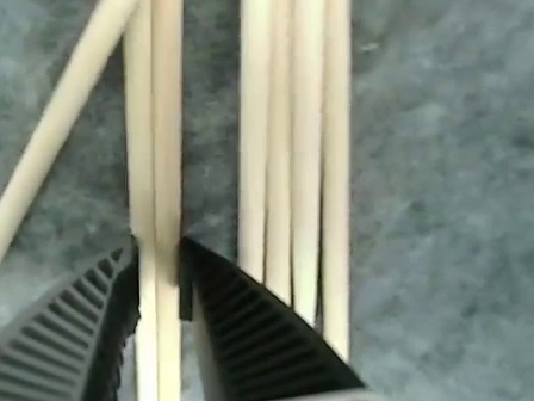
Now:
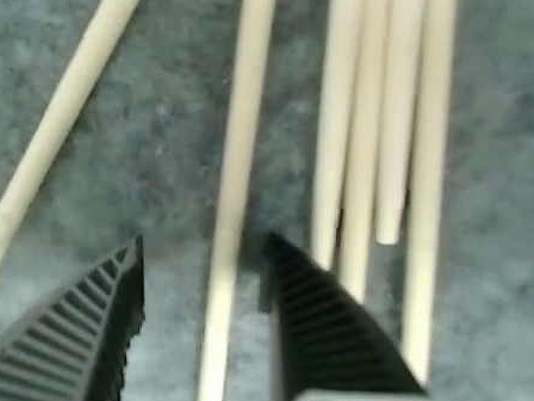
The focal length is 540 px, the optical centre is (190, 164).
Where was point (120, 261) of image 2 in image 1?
on the gripper
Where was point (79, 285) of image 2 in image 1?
on the gripper
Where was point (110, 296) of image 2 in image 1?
on the gripper
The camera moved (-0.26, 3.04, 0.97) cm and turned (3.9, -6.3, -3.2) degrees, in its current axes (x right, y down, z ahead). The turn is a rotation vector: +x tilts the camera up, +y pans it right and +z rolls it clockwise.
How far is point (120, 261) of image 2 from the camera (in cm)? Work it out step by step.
Same point in image 1: it moves with the camera, so can't triangulate
Depth ≈ 11.3 cm
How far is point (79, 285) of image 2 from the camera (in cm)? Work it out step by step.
Same point in image 1: it moves with the camera, so can't triangulate
Depth ≈ 10.4 cm
